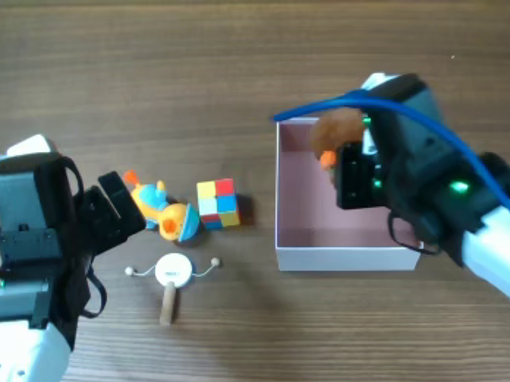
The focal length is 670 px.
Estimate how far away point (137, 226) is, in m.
0.716
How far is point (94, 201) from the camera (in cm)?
67.7
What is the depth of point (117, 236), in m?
0.695
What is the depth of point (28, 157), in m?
0.586
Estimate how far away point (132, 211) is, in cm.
70.9
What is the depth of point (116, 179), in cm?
70.0
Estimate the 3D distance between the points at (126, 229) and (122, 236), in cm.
2.1
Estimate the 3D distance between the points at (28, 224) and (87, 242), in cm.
9.0
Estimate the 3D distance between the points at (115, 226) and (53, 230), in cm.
13.7
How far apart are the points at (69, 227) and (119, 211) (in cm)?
8.1
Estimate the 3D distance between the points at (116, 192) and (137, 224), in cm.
4.0
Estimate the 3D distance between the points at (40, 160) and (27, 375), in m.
0.195
